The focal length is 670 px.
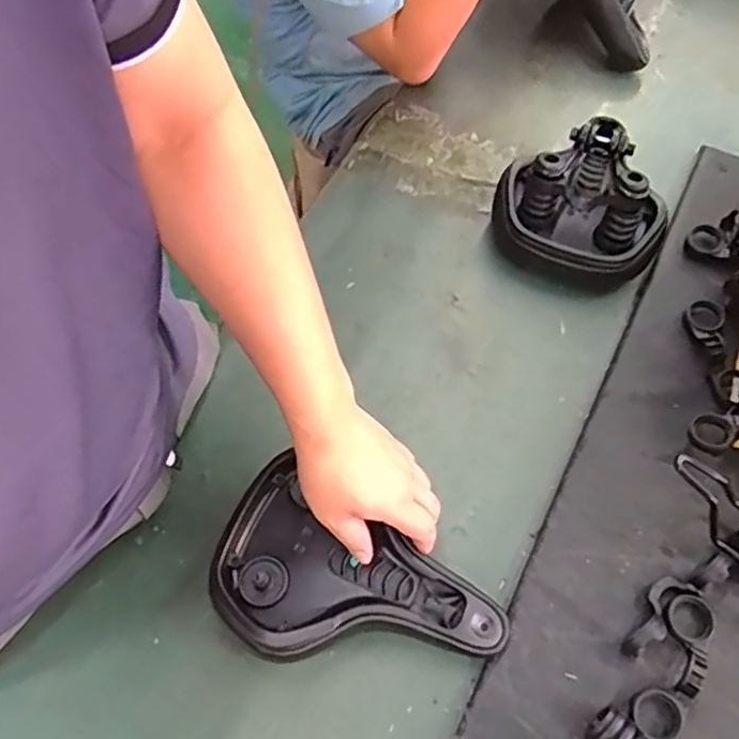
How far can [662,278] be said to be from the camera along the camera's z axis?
0.78 m

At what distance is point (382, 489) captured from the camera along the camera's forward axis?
0.50 metres

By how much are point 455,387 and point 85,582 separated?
408 mm

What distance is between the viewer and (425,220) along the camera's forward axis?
32.45 inches

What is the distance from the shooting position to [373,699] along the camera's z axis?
1.894 ft

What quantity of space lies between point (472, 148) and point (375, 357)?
0.35m

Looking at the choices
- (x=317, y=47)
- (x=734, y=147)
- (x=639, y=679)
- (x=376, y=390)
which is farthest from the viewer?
(x=317, y=47)

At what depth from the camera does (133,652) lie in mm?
599

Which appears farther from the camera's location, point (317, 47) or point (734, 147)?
point (317, 47)

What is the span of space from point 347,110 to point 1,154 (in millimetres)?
927

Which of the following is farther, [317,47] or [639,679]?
[317,47]

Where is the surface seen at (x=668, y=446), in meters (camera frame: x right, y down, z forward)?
(0.295, 0.075, 0.648)

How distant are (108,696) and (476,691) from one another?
12.32 inches

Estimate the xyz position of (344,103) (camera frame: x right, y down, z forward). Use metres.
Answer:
(-0.039, -0.434, 1.105)

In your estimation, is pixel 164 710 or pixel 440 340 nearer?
pixel 164 710

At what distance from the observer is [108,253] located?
14.16 inches

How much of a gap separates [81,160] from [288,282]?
0.518 ft

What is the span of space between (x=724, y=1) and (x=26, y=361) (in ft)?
3.89

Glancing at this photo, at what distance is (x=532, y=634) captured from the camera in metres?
0.58

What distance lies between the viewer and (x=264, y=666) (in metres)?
0.59

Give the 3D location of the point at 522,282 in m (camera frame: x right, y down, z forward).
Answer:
(0.182, -0.103, 0.789)

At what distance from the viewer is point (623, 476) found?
2.119 ft

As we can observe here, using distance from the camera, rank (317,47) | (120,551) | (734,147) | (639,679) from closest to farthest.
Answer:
(639,679), (120,551), (734,147), (317,47)
